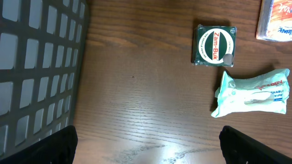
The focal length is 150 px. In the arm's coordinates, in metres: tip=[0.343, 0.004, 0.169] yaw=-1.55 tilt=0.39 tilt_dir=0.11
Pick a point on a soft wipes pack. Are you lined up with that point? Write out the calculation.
Soft wipes pack: at (252, 92)
Where the gripper would land: (149, 94)
Offset right in the picture ≈ 0.157 m
Offset up in the picture ≈ 0.011 m
Picture right, in the arm's axes = (cos(yaw), sin(yaw)) = (cos(-1.55), sin(-1.55)) = (0.021, -1.000)
Picture up, in the arm's axes = (-sin(yaw), cos(yaw)) = (1.000, 0.021)
Move = offset right * picture right + offset up * picture up = 0.157 * (0.021, -1.000) + 0.011 * (1.000, 0.021) = (0.014, -0.157) m
Goal = tip + move = (0.343, 0.004) + (0.014, -0.157) = (0.357, -0.153) m
Distance to move = sqrt(0.014^2 + (-0.157)^2) = 0.158 m
Lined up (within 0.02 m)? 0.158 >= 0.02, so no
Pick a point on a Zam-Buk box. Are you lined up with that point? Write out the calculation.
Zam-Buk box: at (214, 45)
Where the gripper would land: (149, 94)
Offset right in the picture ≈ 0.101 m
Offset up in the picture ≈ 0.084 m
Picture right, in the arm's axes = (cos(yaw), sin(yaw)) = (cos(-1.55), sin(-1.55)) = (0.021, -1.000)
Picture up, in the arm's axes = (-sin(yaw), cos(yaw)) = (1.000, 0.021)
Move = offset right * picture right + offset up * picture up = 0.101 * (0.021, -1.000) + 0.084 * (1.000, 0.021) = (0.086, -0.099) m
Goal = tip + move = (0.343, 0.004) + (0.086, -0.099) = (0.429, -0.095) m
Distance to move = sqrt(0.086^2 + (-0.099)^2) = 0.131 m
Lined up (within 0.02 m)? 0.131 >= 0.02, so no
